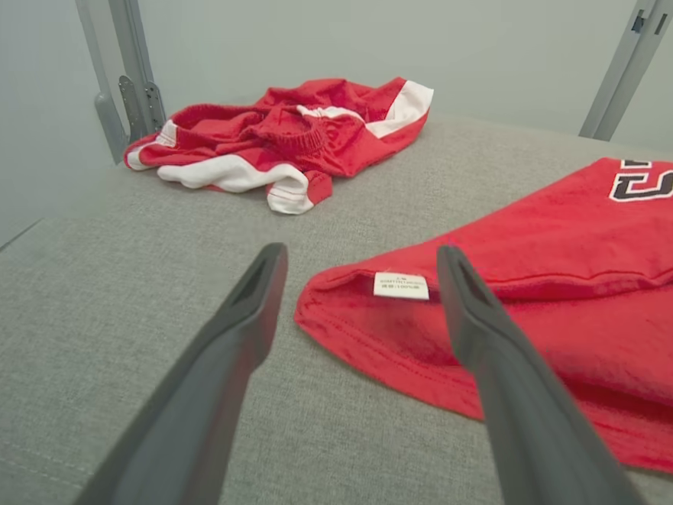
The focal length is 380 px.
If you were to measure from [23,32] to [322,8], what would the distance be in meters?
0.516

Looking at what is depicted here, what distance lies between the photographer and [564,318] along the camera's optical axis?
188 millimetres

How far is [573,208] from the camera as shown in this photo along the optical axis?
9.74 inches

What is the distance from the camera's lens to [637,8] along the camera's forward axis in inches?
23.19

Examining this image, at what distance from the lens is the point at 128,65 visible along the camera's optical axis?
804mm

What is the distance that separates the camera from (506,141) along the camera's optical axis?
0.405m

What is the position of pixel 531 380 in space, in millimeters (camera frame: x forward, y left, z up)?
(65, -34, -23)

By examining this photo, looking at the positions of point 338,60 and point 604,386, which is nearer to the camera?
point 604,386

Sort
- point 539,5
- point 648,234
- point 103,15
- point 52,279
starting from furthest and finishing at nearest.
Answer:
point 103,15 → point 539,5 → point 52,279 → point 648,234

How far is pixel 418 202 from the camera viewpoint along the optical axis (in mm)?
299

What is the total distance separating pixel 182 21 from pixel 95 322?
0.786 m

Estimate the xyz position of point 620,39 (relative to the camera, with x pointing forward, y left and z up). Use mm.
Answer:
(622, -515, 387)

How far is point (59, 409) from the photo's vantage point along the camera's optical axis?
18.9cm

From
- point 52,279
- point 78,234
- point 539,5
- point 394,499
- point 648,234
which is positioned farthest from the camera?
point 539,5

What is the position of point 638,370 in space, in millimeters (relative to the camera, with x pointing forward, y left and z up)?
(171, -144, -57)

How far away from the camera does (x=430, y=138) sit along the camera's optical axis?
396 millimetres

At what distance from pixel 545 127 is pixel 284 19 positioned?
577 mm

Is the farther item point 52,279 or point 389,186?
point 389,186

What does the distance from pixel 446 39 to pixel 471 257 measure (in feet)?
2.101

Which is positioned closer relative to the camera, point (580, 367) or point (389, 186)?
point (580, 367)

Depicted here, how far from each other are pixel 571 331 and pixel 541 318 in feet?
0.047

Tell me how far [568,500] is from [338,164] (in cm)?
28.0

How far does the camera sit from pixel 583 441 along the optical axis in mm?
56
